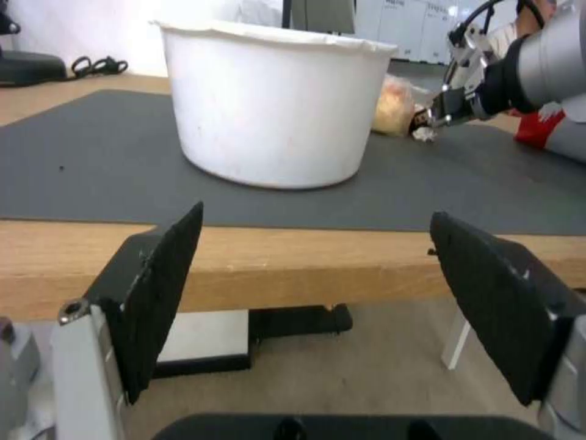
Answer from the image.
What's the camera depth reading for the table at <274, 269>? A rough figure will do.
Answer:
7 inches
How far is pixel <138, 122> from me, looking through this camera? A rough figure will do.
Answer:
14 inches
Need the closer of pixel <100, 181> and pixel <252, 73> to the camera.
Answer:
pixel <252, 73>
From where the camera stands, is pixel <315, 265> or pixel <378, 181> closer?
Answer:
pixel <315, 265>
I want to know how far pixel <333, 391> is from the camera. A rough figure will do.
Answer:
42 inches
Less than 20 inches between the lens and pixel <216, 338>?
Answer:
no
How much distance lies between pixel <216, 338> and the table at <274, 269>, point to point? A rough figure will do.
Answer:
39 inches
